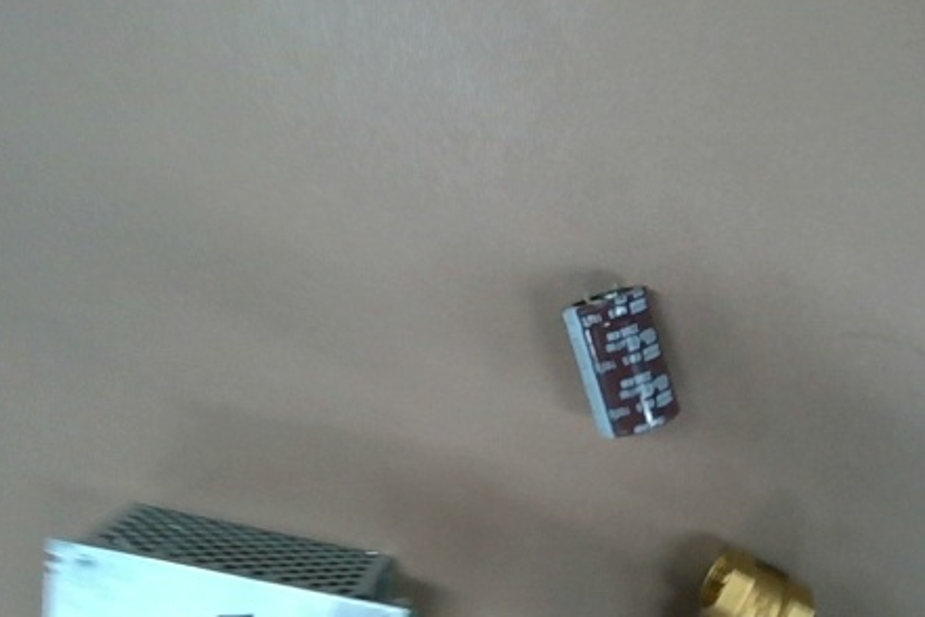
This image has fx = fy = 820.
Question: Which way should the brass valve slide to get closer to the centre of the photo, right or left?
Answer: left

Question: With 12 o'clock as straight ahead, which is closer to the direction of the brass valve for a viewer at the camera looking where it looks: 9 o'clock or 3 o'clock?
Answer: 3 o'clock

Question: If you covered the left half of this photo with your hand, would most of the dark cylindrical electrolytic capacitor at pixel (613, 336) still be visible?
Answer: yes

